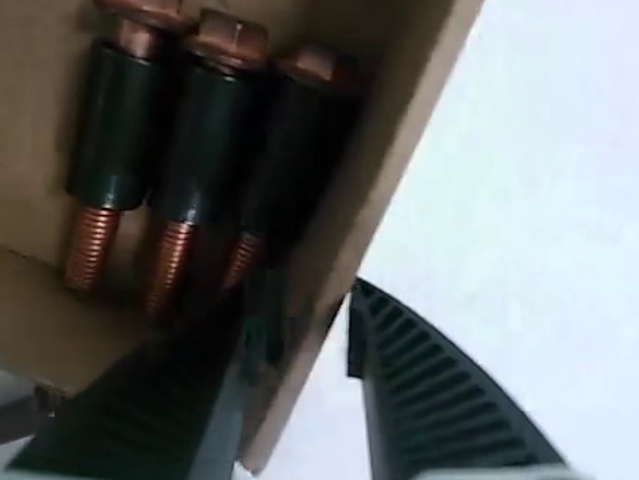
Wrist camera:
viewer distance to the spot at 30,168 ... 6.1 inches.
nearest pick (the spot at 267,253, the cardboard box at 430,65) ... The cardboard box at 430,65.
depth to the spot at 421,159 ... 6.2 inches.
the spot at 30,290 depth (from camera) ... 6.0 inches.
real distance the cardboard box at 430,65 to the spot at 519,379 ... 3.9 inches.
